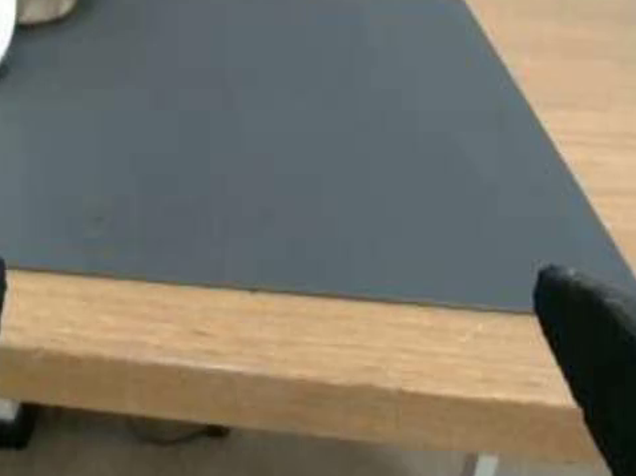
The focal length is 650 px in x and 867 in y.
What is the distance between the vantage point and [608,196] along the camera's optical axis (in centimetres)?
32.7

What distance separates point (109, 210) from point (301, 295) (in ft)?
0.32

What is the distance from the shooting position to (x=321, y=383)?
22.0 centimetres

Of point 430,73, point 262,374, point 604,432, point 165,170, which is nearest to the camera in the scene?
point 604,432

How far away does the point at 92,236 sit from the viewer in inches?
10.58

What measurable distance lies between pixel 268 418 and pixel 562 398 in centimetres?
9.6

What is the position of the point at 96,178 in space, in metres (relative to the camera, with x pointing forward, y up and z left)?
(0.305, 0.022, 0.109)

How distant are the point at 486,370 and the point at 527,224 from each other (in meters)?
0.09

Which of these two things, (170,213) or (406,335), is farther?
(170,213)

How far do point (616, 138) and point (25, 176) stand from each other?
0.31 metres

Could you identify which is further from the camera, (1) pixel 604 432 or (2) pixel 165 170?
(2) pixel 165 170

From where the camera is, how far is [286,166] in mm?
325

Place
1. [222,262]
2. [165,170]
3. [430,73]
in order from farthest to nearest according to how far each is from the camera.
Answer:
1. [430,73]
2. [165,170]
3. [222,262]

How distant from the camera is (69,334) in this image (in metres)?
0.22

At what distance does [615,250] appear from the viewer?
11.49 inches

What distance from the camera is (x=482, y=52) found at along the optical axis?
0.47m

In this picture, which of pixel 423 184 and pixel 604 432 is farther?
pixel 423 184

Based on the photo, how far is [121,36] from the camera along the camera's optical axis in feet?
1.50

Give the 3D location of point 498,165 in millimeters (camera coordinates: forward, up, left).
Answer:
(342, 27, -88)

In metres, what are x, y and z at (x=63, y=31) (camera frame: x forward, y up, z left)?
(0.458, 0.116, 0.190)

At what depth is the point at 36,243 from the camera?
26.0 centimetres

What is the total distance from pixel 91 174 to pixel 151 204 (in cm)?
4.1
